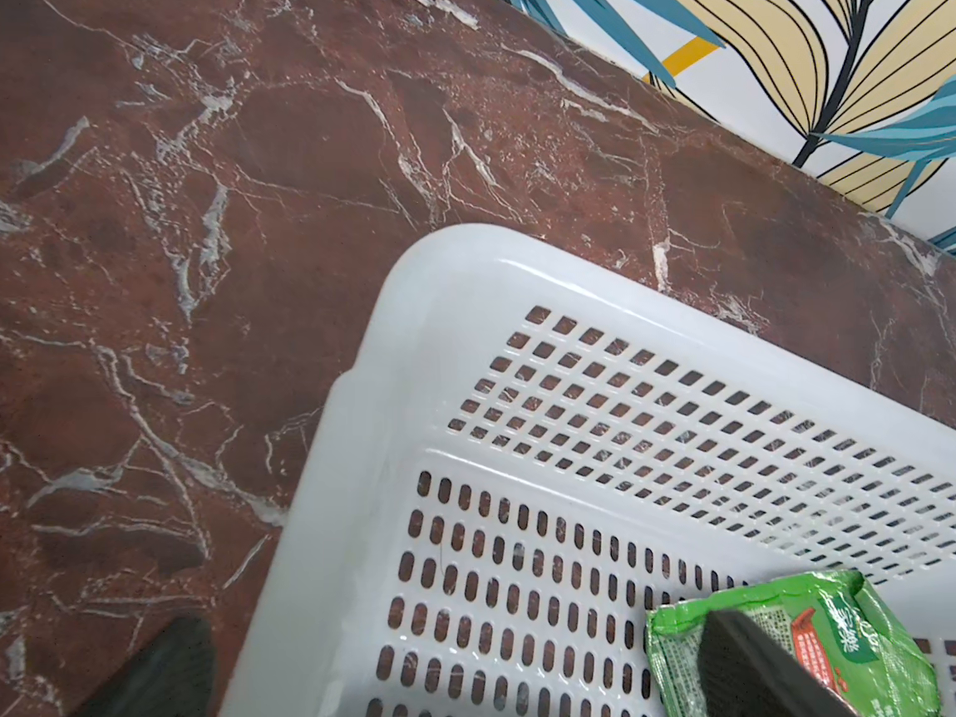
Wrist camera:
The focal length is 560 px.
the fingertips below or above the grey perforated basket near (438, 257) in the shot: Below.
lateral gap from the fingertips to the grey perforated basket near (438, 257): 5 mm left.
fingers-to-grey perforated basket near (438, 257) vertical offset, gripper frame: 29 mm up.
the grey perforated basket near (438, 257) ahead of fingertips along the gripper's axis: 92 mm.
